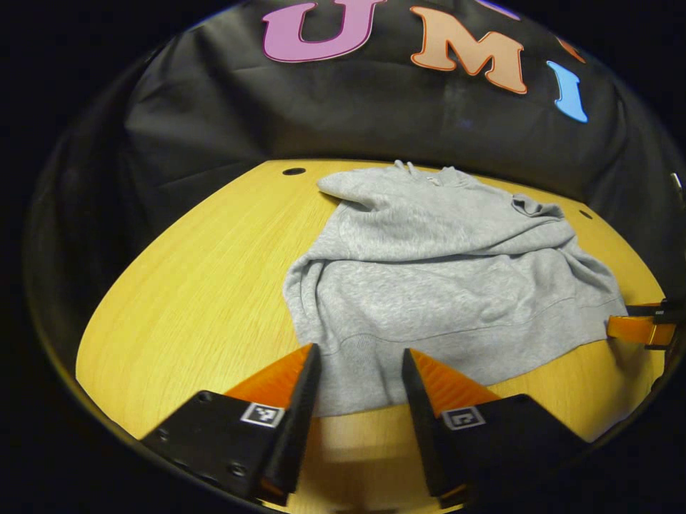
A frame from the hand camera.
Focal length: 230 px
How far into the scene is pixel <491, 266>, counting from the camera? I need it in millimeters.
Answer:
200
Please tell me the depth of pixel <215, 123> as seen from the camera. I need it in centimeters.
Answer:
44.8
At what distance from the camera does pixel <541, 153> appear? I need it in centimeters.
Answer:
39.3
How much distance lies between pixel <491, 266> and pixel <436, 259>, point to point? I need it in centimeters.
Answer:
6.1
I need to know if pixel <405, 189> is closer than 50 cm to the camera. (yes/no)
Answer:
yes
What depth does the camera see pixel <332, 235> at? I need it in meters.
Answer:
0.242
